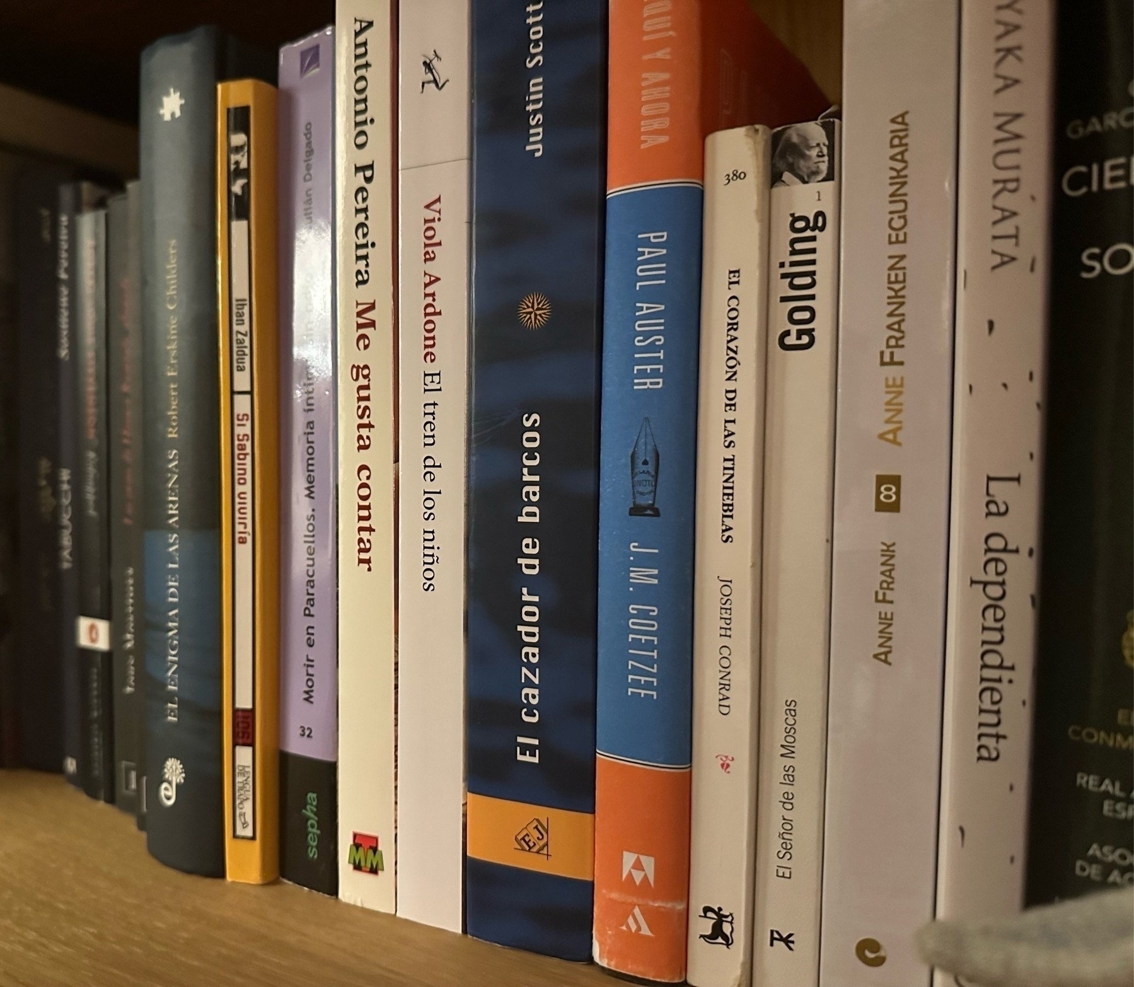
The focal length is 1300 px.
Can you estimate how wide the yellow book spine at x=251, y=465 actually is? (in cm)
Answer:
1.3 centimetres
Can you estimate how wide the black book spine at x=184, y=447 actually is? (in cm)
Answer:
1.9 centimetres
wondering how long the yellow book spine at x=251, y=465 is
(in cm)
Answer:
20.0 centimetres
